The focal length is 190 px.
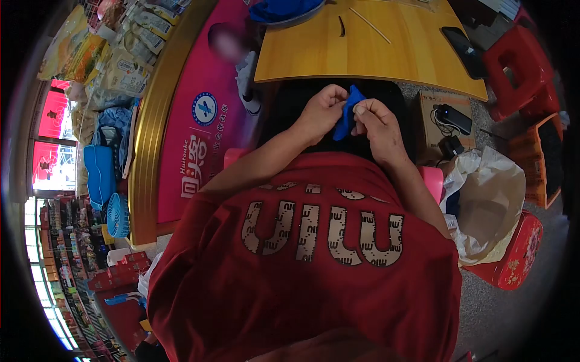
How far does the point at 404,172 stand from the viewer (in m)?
0.236

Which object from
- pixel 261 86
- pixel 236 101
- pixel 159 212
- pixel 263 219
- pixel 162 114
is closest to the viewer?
pixel 263 219

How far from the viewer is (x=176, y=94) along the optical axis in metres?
0.339

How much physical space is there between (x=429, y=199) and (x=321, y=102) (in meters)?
0.228

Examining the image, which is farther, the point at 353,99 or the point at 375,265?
the point at 353,99

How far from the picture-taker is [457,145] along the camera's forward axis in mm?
481

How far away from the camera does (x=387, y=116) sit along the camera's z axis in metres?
0.234

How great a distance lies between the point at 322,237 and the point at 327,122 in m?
0.174

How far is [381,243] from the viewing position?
5.82 inches

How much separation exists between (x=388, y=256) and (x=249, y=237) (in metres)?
0.130

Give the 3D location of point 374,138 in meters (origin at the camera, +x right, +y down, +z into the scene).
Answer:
(0.115, -0.047, 0.239)

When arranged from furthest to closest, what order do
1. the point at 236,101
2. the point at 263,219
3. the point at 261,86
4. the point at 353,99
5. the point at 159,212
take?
1. the point at 261,86
2. the point at 236,101
3. the point at 159,212
4. the point at 353,99
5. the point at 263,219

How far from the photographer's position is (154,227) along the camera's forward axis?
32.1 cm

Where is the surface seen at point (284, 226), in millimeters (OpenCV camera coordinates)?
(-7, 50, 167)

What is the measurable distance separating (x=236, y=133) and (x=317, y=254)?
19.84 inches

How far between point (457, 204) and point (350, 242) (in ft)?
2.571

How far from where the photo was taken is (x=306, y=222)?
0.168 metres

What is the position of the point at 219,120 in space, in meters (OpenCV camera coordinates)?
(-0.207, -0.150, 0.492)

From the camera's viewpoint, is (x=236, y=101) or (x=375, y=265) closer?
(x=375, y=265)

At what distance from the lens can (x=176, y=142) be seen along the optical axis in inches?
14.59

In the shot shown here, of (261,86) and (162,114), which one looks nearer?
(162,114)

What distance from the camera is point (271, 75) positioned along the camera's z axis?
0.405m

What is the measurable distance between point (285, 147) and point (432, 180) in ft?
0.900
